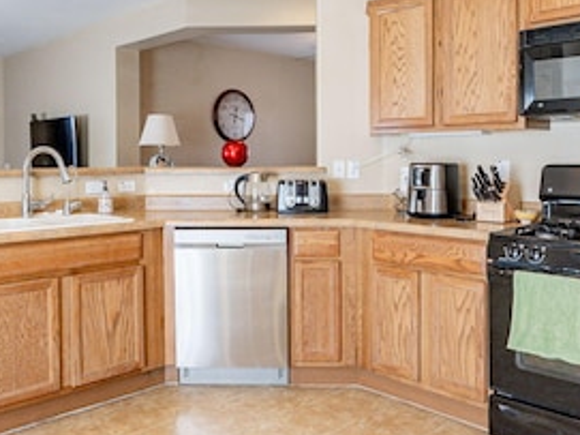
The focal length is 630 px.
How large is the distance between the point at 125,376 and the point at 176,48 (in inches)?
171

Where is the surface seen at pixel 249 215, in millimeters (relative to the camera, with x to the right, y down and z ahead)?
(-233, -21, 3466)

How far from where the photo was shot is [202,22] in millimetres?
5066

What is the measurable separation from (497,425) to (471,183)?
3.86 feet

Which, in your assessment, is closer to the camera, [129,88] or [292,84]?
[129,88]

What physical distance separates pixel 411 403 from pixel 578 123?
1.55 meters

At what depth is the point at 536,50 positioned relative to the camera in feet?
8.92

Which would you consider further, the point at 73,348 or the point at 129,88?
the point at 129,88

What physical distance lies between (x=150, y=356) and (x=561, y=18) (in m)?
2.50

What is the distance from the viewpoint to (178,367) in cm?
335

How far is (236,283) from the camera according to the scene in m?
3.24

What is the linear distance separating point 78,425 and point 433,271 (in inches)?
69.1

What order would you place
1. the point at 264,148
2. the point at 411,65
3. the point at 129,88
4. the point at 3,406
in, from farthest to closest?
1. the point at 264,148
2. the point at 129,88
3. the point at 411,65
4. the point at 3,406

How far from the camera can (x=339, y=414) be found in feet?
9.93

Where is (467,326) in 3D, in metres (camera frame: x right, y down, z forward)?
(0.77, 0.47, 2.84)

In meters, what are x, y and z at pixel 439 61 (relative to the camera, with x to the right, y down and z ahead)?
(0.74, -0.79, 3.13)

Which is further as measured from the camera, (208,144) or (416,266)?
(208,144)

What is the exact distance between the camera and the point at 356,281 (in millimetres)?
3283

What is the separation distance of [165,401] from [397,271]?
130 cm

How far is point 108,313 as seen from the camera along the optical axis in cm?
305

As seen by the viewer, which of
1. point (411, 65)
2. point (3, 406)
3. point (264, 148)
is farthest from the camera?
point (264, 148)

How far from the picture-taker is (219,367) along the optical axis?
3.32 metres

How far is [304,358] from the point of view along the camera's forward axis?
10.9 ft
